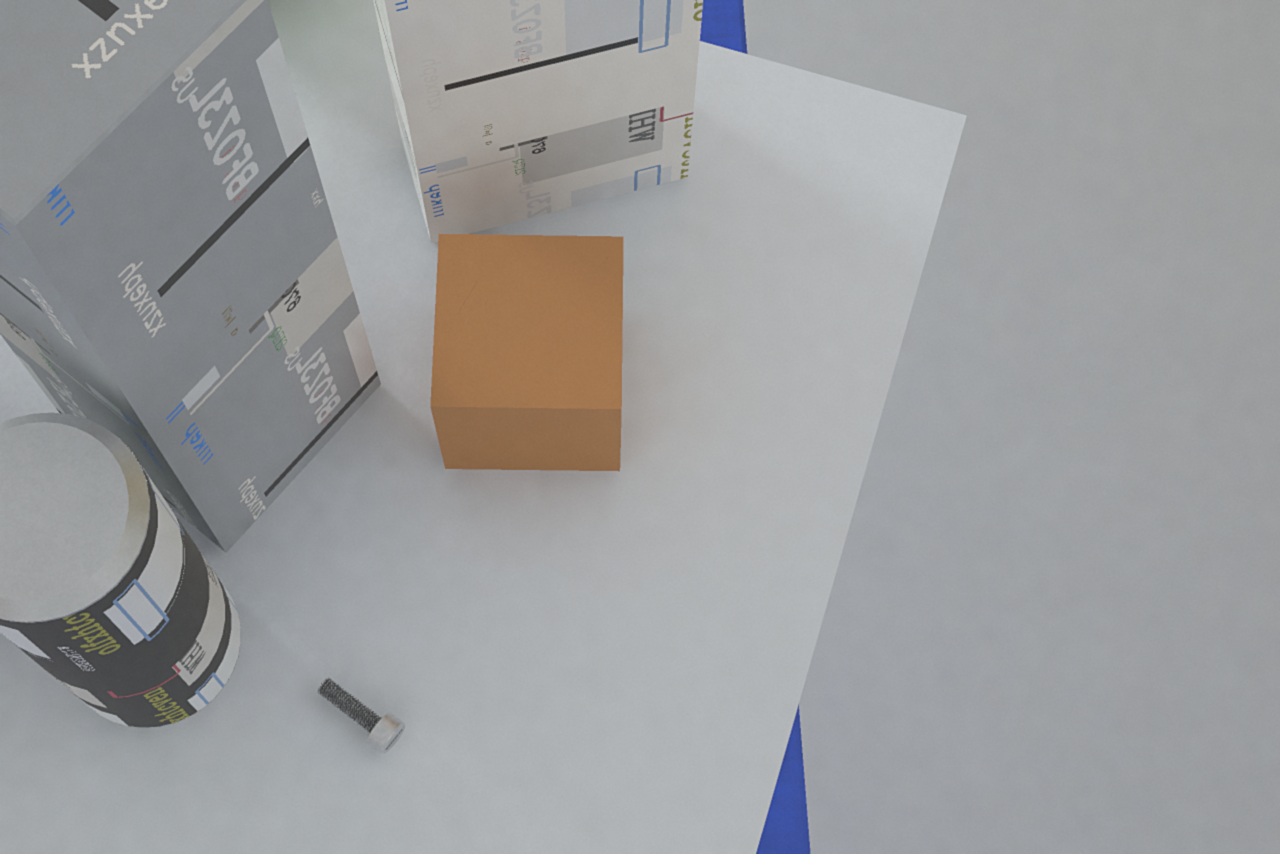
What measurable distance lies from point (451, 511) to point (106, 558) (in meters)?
0.161

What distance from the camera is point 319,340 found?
0.551 m

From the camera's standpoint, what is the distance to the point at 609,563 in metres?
0.598

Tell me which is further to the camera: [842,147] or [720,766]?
[842,147]

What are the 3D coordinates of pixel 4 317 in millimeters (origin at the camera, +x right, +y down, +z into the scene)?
(-168, -29, 508)

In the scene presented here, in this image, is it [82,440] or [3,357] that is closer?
[82,440]

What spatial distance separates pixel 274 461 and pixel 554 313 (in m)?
0.097

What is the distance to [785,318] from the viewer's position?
628 mm

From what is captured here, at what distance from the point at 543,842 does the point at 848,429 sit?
0.530 feet

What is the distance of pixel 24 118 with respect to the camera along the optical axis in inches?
15.35

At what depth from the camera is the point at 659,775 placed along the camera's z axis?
576 mm

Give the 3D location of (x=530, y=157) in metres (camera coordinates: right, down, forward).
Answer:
(-0.034, -0.084, 0.600)

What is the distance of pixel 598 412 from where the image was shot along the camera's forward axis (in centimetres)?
55.9

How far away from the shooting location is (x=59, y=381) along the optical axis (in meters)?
0.538

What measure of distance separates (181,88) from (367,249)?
0.232 meters

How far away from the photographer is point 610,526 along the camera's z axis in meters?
0.602

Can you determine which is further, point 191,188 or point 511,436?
point 511,436
